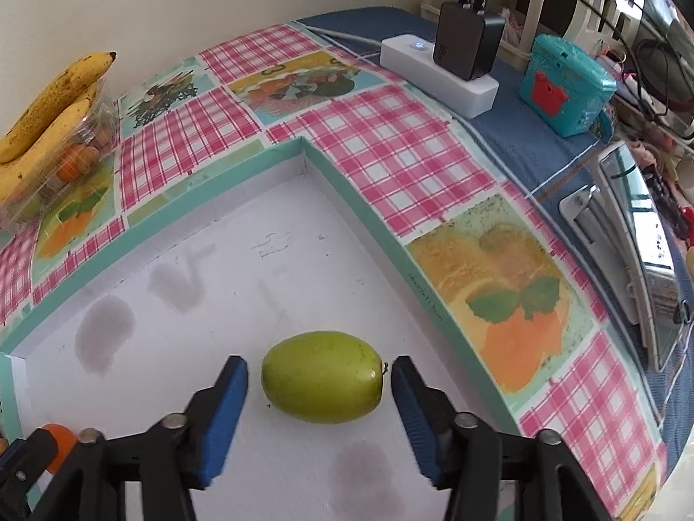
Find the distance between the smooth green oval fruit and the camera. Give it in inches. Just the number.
4.1
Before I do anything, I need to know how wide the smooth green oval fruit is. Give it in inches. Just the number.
1.9
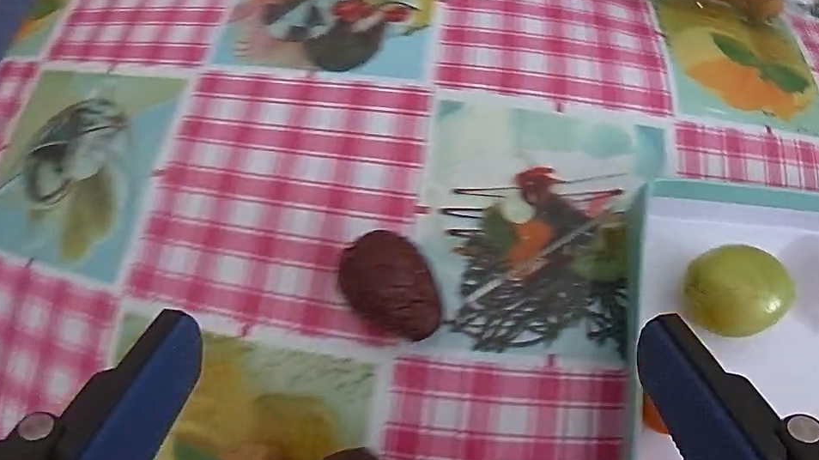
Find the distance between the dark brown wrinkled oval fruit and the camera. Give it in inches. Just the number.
7.1
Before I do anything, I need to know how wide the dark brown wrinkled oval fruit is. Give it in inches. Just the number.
1.3
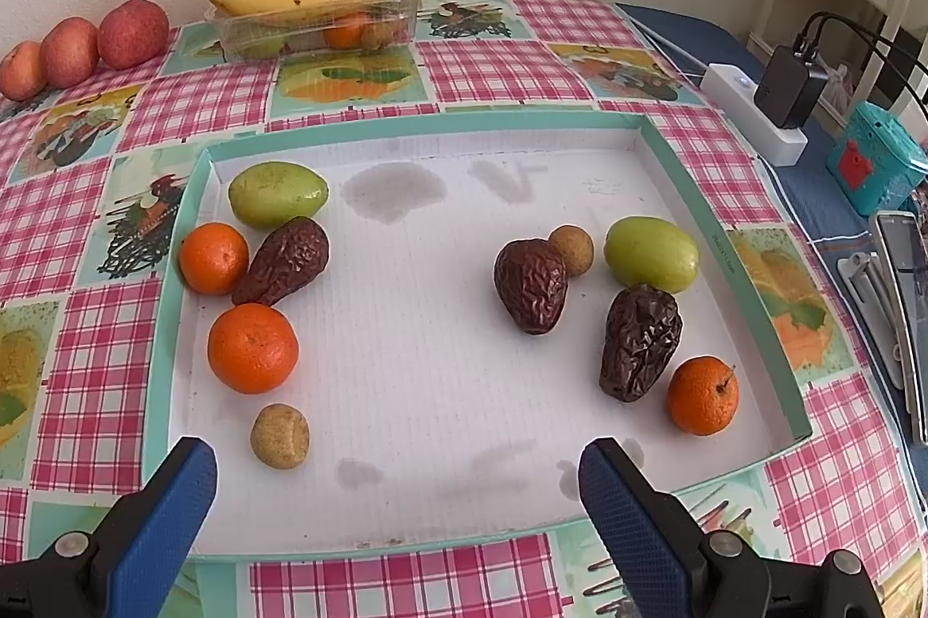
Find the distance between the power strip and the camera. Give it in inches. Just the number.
12.1
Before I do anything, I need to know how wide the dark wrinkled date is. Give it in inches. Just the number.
1.1
